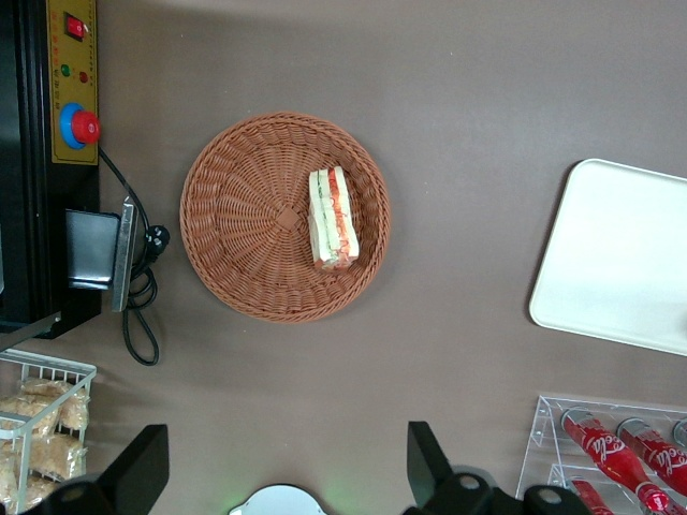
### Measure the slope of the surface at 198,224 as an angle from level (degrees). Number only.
56

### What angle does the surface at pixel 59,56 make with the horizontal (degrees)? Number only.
87

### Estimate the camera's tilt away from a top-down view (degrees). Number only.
10

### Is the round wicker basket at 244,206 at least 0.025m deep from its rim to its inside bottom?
Yes

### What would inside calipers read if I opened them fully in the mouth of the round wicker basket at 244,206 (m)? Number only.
0.273

